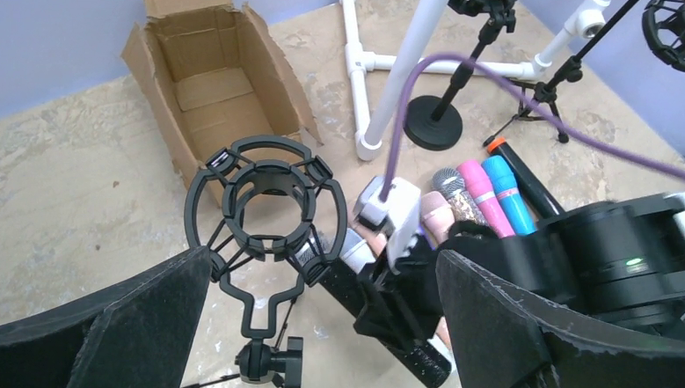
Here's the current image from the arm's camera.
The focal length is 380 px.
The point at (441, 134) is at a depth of 25.8 in.
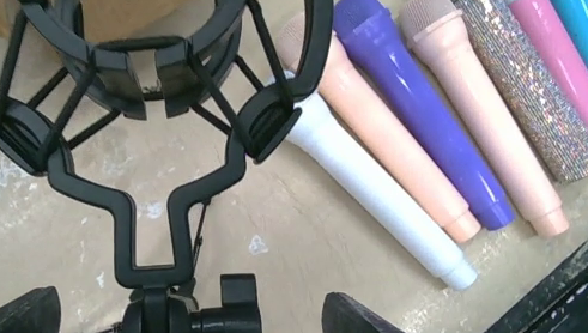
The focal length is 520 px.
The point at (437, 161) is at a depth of 18.1 in.
